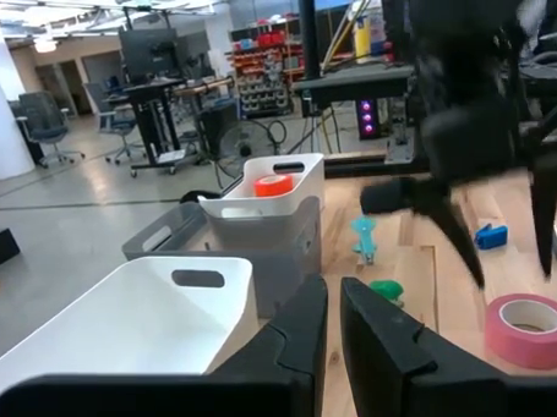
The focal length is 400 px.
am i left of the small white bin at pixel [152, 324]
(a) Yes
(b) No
(b) No
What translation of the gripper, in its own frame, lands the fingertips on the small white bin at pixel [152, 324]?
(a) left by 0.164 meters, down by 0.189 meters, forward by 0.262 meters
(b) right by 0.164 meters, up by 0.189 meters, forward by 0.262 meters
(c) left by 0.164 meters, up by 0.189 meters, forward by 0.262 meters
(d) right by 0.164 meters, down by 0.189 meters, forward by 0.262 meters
(a) left by 0.164 meters, down by 0.189 meters, forward by 0.262 meters
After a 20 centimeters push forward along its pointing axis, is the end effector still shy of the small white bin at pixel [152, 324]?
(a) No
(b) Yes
(b) Yes
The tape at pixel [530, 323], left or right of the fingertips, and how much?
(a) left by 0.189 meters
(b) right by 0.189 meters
(b) right by 0.189 meters
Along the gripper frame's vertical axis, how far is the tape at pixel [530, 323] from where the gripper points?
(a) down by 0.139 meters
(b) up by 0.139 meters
(a) down by 0.139 meters
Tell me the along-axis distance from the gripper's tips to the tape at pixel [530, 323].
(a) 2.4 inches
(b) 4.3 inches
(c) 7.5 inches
(c) 7.5 inches
